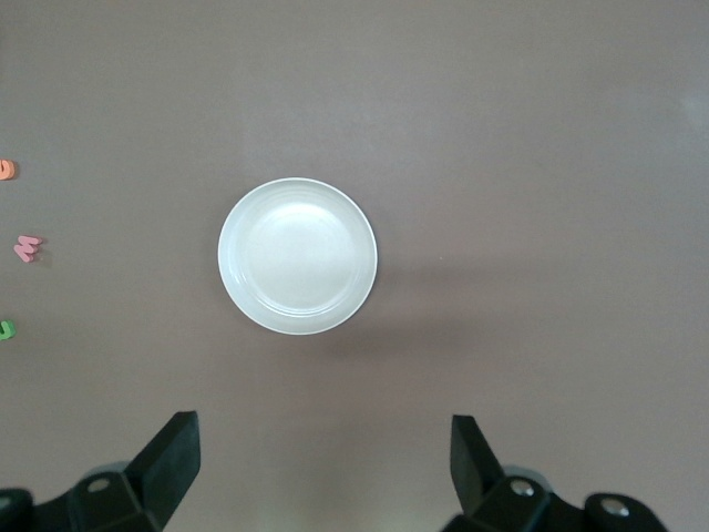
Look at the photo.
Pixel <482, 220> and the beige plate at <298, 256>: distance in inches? Roughly 9.4 inches in a straight line.
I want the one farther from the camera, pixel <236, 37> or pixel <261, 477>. It would be pixel <261, 477>.
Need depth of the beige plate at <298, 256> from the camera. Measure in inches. Somewhere near 21.8 inches.
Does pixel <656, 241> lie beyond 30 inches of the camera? Nope.
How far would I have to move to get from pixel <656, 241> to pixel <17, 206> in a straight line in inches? Somewhere around 32.5 inches.
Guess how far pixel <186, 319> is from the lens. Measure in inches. Roughly 22.6 inches from the viewpoint.
